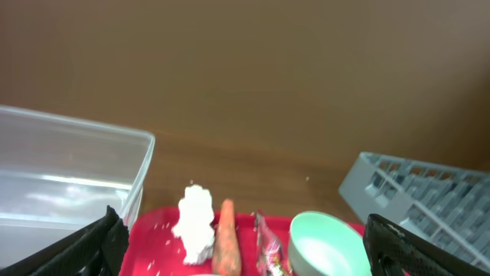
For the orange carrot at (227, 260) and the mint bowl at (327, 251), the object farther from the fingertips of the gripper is the mint bowl.
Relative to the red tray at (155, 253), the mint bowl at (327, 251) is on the right in the image.
